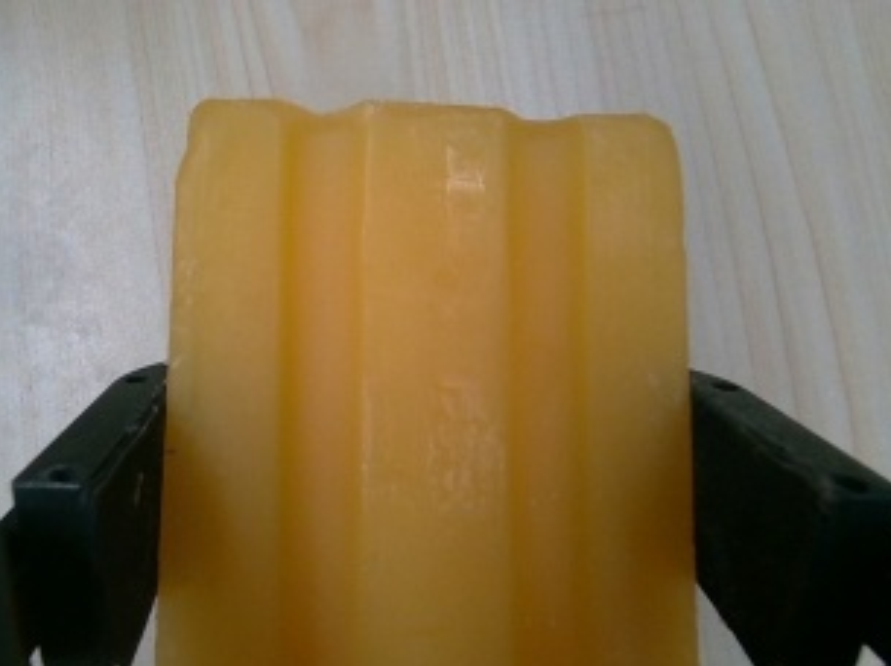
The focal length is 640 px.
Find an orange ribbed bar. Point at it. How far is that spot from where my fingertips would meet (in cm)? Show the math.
Where the fingertips would meet: pixel (405, 387), depth ≈ 11.2 cm
Orange ribbed bar: pixel (427, 480), depth ≈ 7.7 cm
Forward = object depth - fingertip depth = 7.7 - 11.2 = -3.5 cm
Right of the fingertips ≈ 0.0 cm
Down from the fingertips ≈ 0.9 cm
Distance = sqrt(forward^2 + right^2 + down^2) = sqrt((-3.5)^2 + 0.0^2 + 0.9^2) = 3.6 cm
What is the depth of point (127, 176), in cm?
17.5
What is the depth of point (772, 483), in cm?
7.0
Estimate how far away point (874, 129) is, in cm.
18.5
